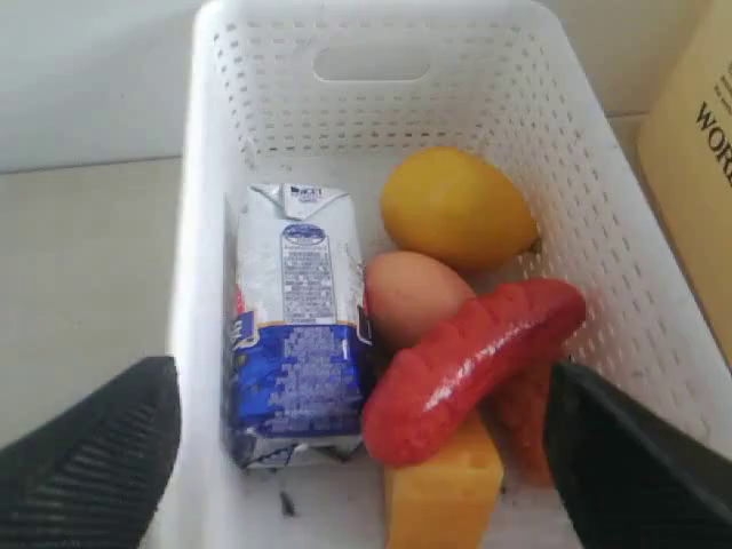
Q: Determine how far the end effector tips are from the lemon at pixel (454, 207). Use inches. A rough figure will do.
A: approximately 5 inches
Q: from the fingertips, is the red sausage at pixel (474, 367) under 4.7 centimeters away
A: nope
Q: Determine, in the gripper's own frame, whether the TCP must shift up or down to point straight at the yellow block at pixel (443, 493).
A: down
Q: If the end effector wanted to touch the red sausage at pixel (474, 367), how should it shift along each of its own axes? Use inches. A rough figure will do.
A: right by 1 inch / down by 1 inch / forward by 2 inches
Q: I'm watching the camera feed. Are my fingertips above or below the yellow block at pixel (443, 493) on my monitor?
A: above
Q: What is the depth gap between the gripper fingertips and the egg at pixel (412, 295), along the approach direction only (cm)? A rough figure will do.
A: approximately 9 centimeters
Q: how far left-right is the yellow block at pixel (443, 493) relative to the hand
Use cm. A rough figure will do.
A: right by 2 centimeters
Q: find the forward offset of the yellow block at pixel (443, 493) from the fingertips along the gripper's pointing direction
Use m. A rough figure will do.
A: approximately 0.03 meters
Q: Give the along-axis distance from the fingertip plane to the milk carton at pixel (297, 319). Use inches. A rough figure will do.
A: approximately 3 inches
